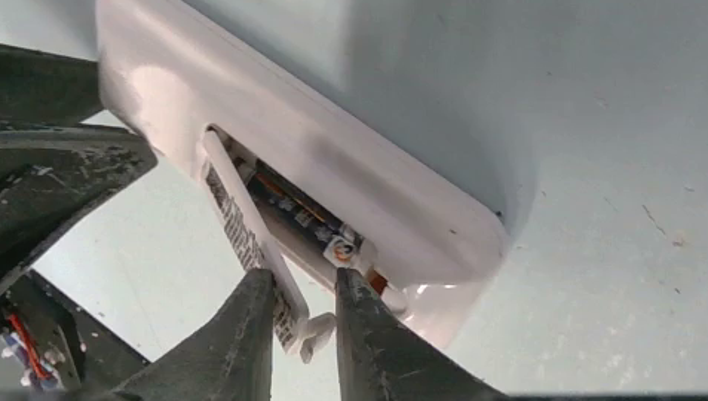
Point (33, 290) closer than point (24, 37)? Return JSON.
=> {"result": false}
Point (388, 331) closer than point (487, 110)? Return JSON.
=> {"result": true}
Find the depth of point (408, 101). In cm, please. Round it. Return JSON.
=> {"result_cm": 15}
Could you tell me how far apart point (475, 146) and point (388, 331) really are in cm? Round it. Return JSON.
=> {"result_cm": 6}
Checking: how far is point (469, 245) from point (487, 110) in cm? Round it. Return JSON.
=> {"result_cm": 3}
How far is point (469, 245) from where the picture was taken in cm? Round it. Return JSON.
=> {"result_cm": 14}
Point (475, 146) — depth in cm? Round it. Return JSON.
=> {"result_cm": 14}
